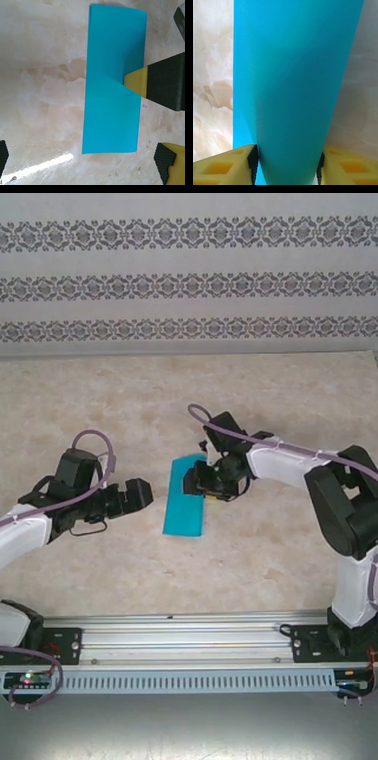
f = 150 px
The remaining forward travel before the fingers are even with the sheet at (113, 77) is 12.7 centimeters.
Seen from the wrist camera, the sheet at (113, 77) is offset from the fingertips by 4.4 centimeters to the right.
